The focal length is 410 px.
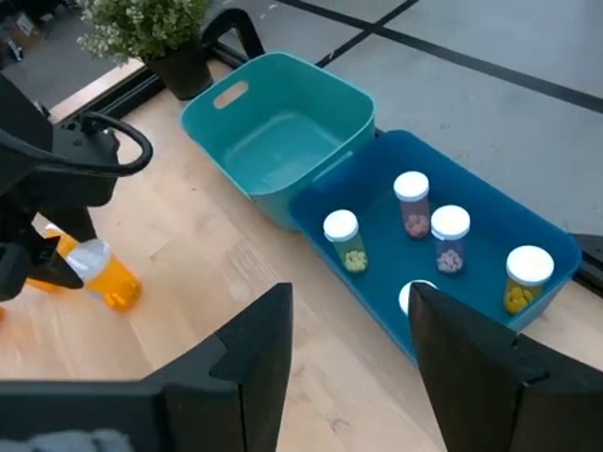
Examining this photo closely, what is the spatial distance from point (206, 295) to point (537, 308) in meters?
0.279

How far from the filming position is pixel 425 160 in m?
0.338

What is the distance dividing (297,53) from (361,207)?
2132 mm

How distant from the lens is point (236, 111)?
48.9cm

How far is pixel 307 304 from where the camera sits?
353mm

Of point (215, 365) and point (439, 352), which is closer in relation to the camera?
point (215, 365)

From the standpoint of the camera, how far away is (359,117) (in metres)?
0.395

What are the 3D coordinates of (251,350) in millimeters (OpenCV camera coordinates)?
(-8, 21, 68)

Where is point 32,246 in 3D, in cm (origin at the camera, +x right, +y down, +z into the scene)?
(-19.4, 1.5, 29.4)

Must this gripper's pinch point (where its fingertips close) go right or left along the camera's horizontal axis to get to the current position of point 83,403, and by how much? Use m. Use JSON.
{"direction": "left", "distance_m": 0.032}

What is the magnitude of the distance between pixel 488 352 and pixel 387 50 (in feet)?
7.239

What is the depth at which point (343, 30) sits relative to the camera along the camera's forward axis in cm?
229.0

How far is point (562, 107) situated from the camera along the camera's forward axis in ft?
4.817

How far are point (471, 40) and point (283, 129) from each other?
1.776 metres

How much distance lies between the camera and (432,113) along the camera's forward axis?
1657 mm

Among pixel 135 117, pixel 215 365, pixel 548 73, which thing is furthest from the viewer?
pixel 548 73

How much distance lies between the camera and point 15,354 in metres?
0.421

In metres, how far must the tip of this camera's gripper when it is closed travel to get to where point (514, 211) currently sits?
0.215

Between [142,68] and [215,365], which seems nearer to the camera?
[215,365]

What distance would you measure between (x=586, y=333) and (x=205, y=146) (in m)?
0.402

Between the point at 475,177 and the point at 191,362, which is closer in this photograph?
the point at 191,362

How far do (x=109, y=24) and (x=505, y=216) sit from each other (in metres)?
0.488

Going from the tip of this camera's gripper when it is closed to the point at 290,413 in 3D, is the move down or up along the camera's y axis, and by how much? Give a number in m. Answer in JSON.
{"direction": "down", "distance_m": 0.121}

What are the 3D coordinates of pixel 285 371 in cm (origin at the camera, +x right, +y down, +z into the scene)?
(-0.4, 3.3, 9.2)

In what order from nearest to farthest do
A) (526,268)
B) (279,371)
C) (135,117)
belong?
(279,371) → (526,268) → (135,117)

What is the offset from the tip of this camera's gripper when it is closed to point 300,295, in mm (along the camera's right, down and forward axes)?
(-13, 43, 251)

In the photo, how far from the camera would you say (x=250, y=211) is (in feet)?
1.448
